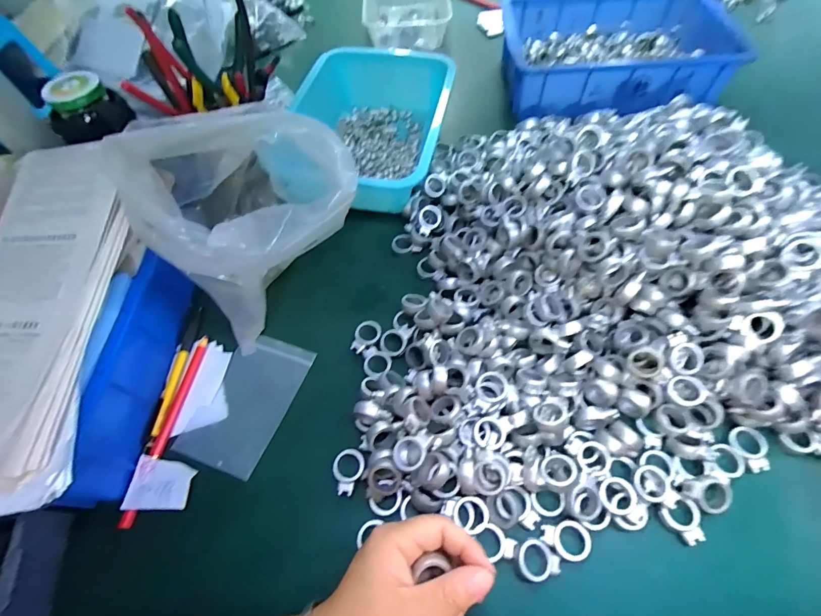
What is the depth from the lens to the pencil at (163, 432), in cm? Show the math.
Opposite edges: (205, 337), (123, 529)
Real size across the line of sight ~ 19.3 cm
Apparent size = sqrt((205 - 123)**2 + (529 - 337)**2) = 209 px
Focal length ~ 390 px
Depth = focal length * real size / apparent size = 390 * 19.3 / 209 = 36.0 cm
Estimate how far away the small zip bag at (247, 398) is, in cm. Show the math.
Opposite edges: (279, 340), (206, 466)
Real size across the line of sight ~ 13.9 cm
Apparent size = sqrt((279 - 206)**2 + (466 - 340)**2) = 146 px
Depth = focal length * real size / apparent size = 390 * 13.9 / 146 = 37.1 cm
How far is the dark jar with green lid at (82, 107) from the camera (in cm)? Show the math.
Opposite edges: (51, 127), (126, 102)
Real size across the line of sight ~ 7.3 cm
Apparent size = sqrt((126 - 51)**2 + (127 - 102)**2) = 79 px
Depth = focal length * real size / apparent size = 390 * 7.3 / 79 = 36.0 cm
